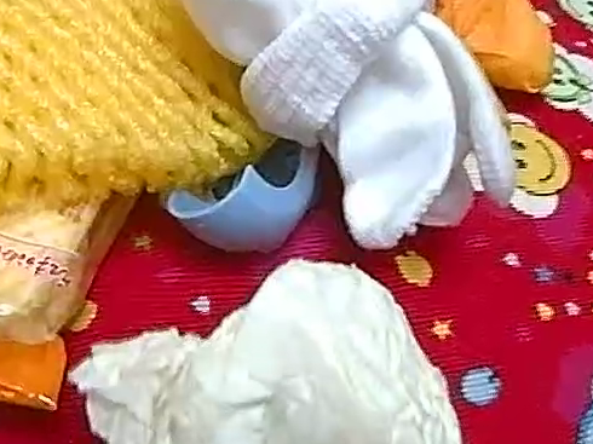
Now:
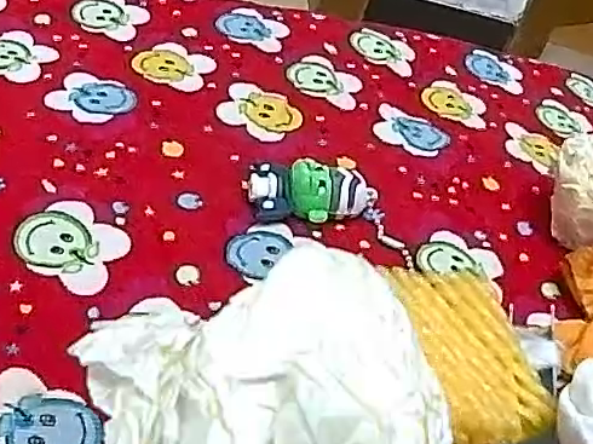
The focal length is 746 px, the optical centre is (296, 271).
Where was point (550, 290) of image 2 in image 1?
hidden
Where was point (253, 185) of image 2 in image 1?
out of view
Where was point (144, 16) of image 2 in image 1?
out of view
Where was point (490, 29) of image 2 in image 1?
out of view
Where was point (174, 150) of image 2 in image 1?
out of view
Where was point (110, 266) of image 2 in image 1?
out of view
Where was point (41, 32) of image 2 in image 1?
out of view
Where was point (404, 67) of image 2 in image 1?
out of view
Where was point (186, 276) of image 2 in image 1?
out of view
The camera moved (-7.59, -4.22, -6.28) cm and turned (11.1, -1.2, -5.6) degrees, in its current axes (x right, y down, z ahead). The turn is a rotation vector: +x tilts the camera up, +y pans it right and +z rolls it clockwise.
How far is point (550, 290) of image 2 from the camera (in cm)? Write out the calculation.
Same point in image 1: hidden, so can't triangulate
Depth by eye ~ 28.9 cm
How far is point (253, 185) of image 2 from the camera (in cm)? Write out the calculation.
Same point in image 1: out of view, so can't triangulate
Depth by eye ~ 27.5 cm
